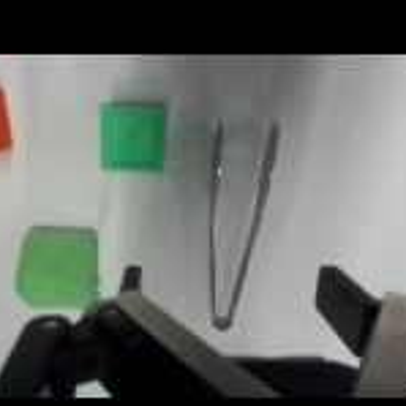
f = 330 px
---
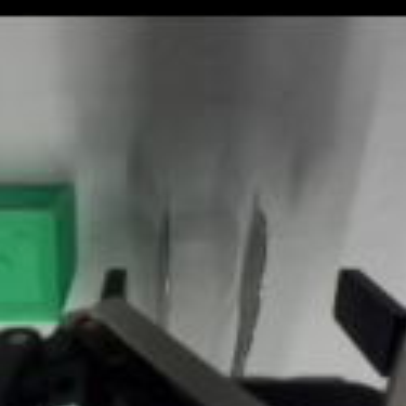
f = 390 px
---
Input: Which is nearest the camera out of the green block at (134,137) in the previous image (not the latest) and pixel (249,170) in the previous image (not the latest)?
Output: The green block at (134,137) in the previous image (not the latest) is closer.
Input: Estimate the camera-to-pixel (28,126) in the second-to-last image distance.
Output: 31.6 cm or so.
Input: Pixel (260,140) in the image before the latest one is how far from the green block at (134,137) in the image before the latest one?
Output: They're about 12.9 cm apart.
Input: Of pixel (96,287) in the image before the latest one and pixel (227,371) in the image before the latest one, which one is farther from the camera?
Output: Pixel (96,287) in the image before the latest one lies farther out.
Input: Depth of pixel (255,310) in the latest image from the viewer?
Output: Estimated at 23.3 cm.
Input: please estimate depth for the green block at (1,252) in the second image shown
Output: Its depth is about 16.4 cm.
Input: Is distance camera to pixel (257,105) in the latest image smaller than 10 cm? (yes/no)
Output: no
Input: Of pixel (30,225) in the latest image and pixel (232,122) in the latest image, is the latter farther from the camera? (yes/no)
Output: yes
